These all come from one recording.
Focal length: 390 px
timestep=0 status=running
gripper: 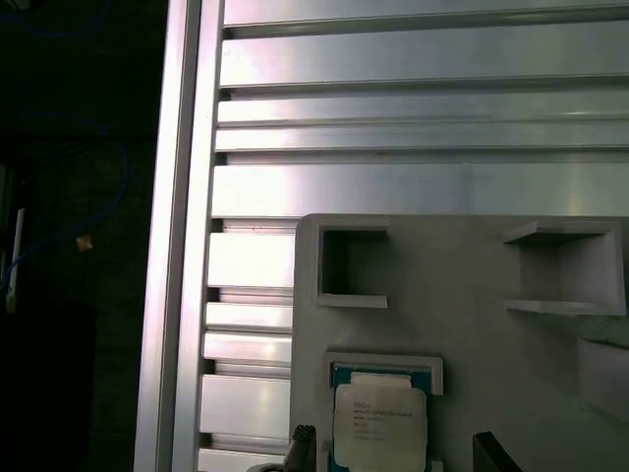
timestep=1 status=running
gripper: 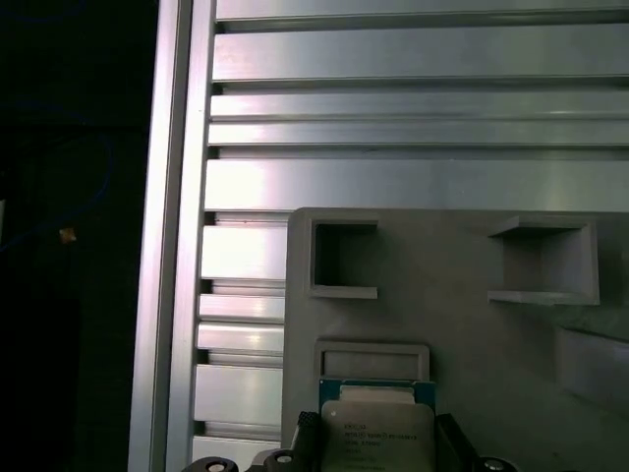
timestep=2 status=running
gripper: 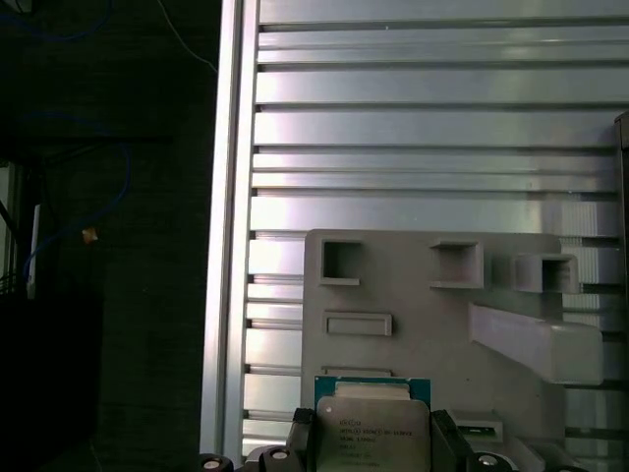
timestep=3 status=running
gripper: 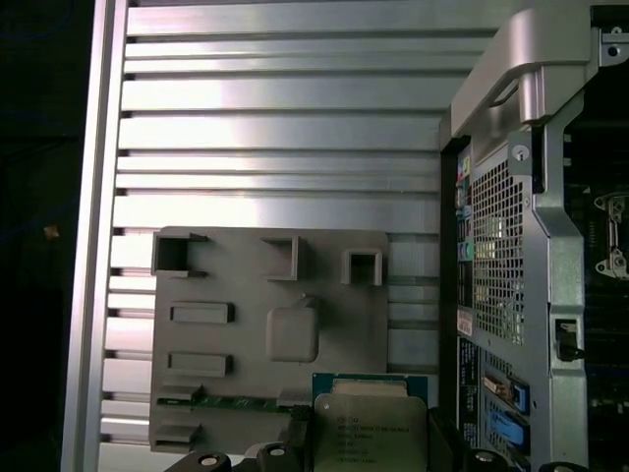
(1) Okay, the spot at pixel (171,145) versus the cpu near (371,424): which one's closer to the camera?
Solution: the cpu near (371,424)
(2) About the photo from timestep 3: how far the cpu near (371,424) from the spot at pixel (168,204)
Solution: about 31.3 cm
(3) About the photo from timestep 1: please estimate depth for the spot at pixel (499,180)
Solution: about 21.2 cm
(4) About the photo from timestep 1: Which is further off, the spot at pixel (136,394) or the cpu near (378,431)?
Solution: the spot at pixel (136,394)
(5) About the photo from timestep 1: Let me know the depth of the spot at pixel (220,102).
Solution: about 23.2 cm
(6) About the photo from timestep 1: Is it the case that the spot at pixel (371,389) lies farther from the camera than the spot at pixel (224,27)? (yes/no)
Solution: no
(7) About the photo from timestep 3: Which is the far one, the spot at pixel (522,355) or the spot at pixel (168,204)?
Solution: the spot at pixel (168,204)
